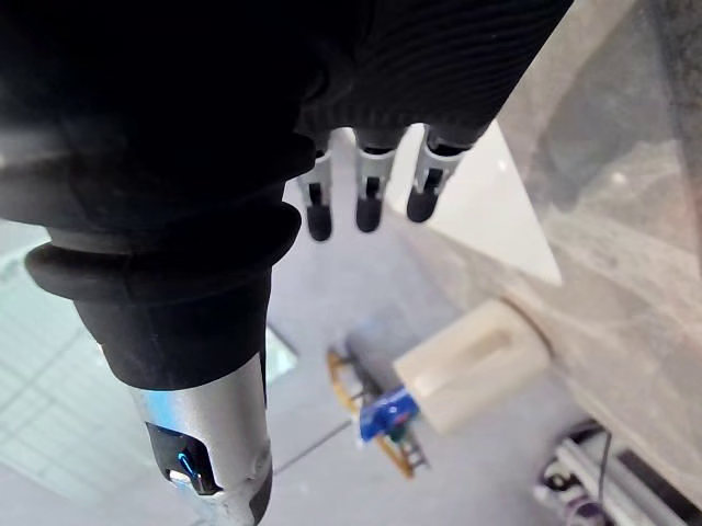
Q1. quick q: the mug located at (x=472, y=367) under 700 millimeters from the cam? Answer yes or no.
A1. yes

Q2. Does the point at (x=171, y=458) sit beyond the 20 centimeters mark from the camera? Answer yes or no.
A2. no

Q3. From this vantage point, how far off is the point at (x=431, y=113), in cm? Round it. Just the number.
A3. 10

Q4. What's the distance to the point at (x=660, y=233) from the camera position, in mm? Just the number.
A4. 145

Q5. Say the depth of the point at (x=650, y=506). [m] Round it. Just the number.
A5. 0.65

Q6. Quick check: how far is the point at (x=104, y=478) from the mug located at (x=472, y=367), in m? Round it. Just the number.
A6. 0.85

